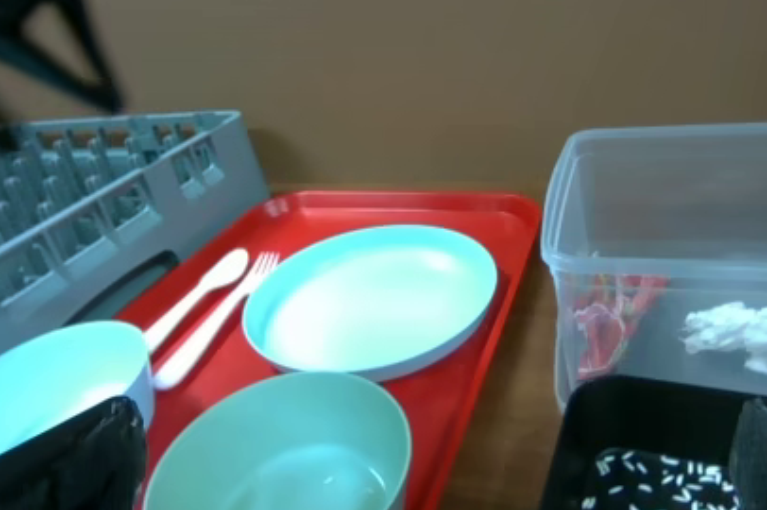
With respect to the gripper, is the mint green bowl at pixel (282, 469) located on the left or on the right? left
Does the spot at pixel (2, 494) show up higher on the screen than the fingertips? no
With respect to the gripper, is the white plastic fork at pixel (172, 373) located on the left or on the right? left
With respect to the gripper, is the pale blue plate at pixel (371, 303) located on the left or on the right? left
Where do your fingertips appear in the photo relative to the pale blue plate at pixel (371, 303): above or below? below
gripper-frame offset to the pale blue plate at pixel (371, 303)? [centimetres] left: 5.2 cm, down: 18.6 cm and forward: 31.4 cm
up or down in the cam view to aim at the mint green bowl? down
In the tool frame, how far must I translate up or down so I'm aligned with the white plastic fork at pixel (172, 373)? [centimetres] down: 20.2 cm
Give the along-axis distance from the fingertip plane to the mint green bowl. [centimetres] about 16.5 cm
